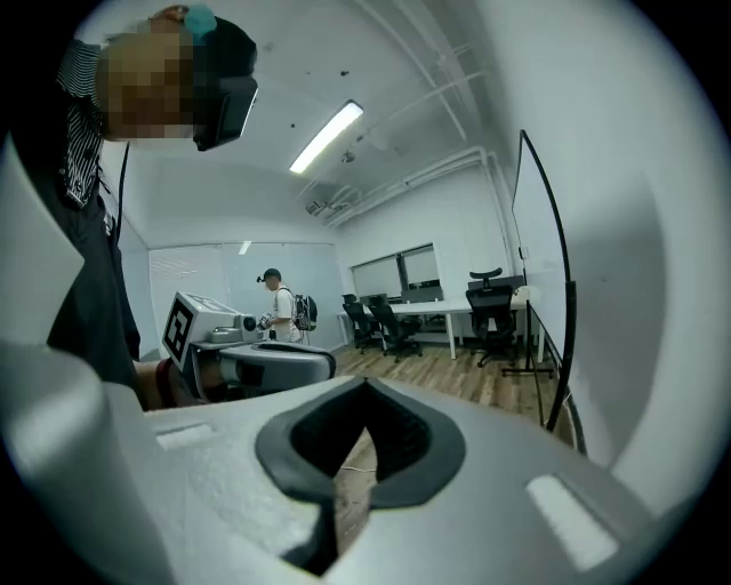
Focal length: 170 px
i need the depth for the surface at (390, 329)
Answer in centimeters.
234.4
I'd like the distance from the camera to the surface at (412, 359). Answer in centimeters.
234.8
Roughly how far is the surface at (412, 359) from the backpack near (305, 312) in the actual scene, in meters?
1.653
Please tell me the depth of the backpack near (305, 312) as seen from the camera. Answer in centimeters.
226.7
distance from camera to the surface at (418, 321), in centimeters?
253.5
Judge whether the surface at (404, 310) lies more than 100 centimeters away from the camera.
Yes.
